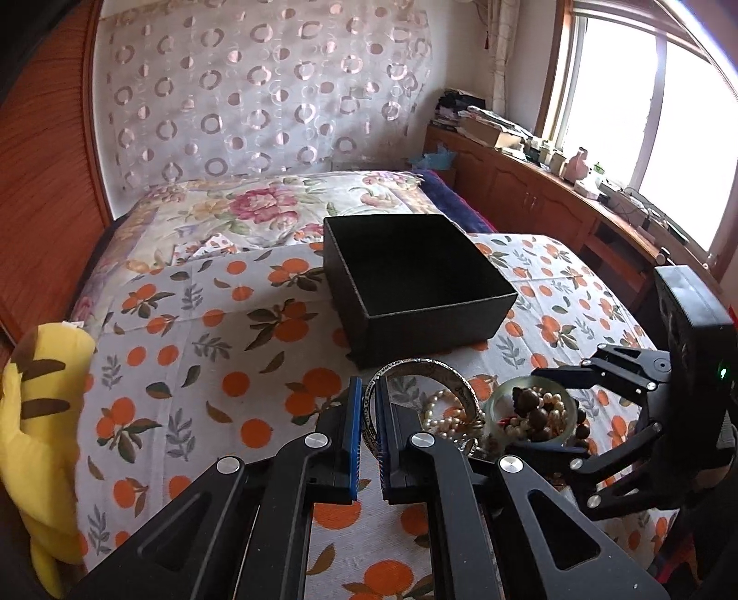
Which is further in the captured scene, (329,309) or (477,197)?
(477,197)

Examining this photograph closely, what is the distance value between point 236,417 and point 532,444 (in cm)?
18.6

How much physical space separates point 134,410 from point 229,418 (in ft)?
0.273

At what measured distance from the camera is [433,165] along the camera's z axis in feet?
5.448

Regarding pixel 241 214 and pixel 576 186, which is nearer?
pixel 241 214

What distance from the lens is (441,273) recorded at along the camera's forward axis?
11.16 inches

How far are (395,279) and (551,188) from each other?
1375 millimetres

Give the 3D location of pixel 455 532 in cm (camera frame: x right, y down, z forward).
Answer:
(1.8, 4.5, 4.4)

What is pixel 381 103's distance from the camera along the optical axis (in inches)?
63.65

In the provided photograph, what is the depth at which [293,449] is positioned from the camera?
0.073 metres

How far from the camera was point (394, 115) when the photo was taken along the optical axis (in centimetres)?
170.7

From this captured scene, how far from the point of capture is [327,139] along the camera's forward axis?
1.725 meters

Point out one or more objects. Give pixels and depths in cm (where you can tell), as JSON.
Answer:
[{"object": "yellow plush toy", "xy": [41, 416]}, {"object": "wooden cabinet", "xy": [535, 191], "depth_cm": 122.2}, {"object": "orange-print cloth", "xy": [207, 351], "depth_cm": 19.7}, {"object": "silver cuff bracelet", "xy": [425, 370]}]

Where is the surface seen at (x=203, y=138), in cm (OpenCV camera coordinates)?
(-108.2, -115.4, 136.2)

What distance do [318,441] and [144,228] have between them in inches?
41.13

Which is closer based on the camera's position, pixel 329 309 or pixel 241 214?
pixel 329 309

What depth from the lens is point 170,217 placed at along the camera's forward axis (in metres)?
0.806

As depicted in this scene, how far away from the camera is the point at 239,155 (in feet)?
5.135
